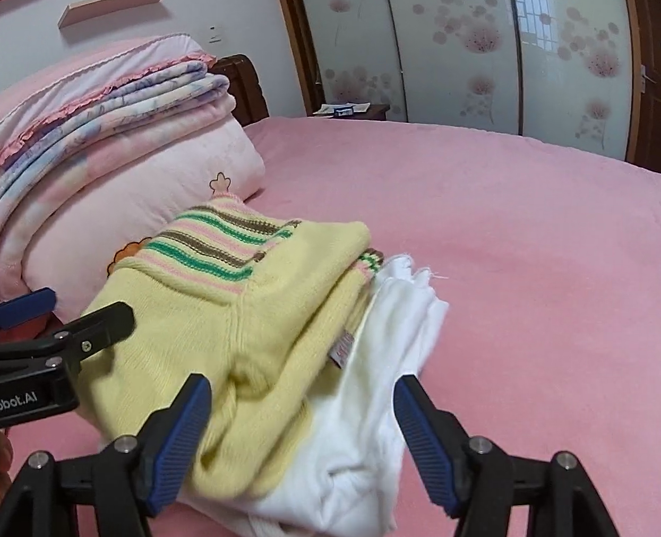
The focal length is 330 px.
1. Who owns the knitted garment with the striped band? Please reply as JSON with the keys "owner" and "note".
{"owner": null, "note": "The photo can't show who owns the garment, so I can't tell."}
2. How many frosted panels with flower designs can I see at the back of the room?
There are three frosted panels with flower designs.
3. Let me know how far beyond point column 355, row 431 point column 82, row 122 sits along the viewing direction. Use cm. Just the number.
25.2
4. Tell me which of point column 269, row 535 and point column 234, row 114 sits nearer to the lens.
point column 269, row 535
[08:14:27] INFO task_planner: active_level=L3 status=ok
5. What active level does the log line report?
The log line reports an active level of L3.
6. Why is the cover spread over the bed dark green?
The cover spread over the bed is actually pink, not dark green.
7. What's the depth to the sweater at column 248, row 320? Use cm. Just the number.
14.8
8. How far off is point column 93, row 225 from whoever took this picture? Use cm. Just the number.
45.2
